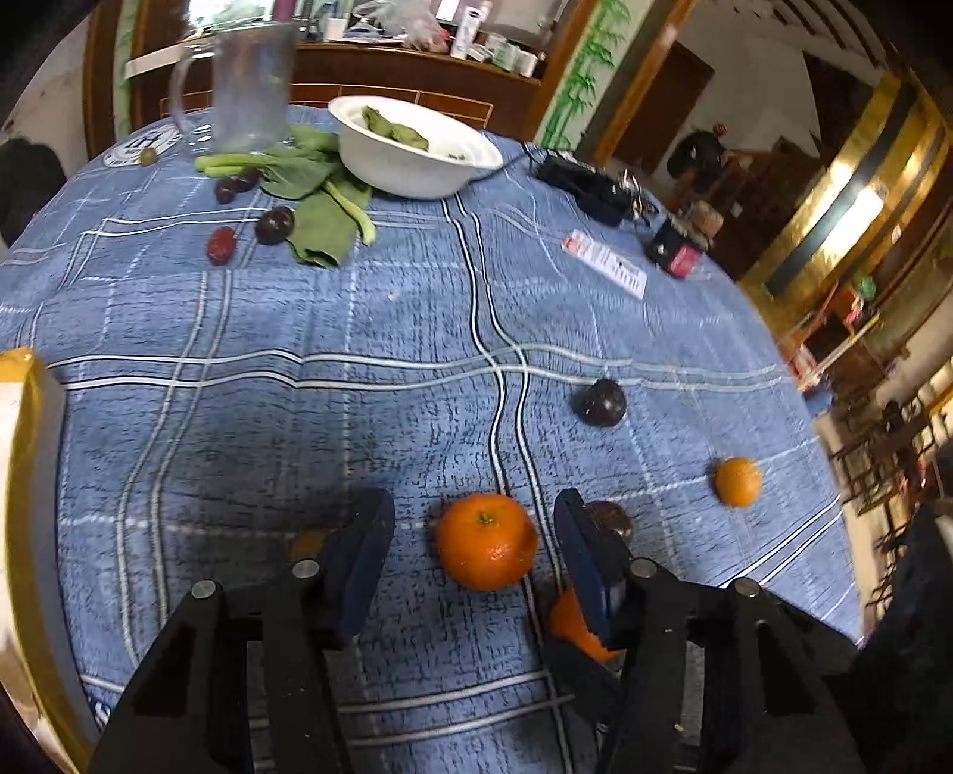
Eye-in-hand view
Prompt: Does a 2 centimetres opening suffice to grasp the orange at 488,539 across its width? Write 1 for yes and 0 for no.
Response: 0

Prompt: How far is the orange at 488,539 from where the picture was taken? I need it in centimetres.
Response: 11.3 centimetres

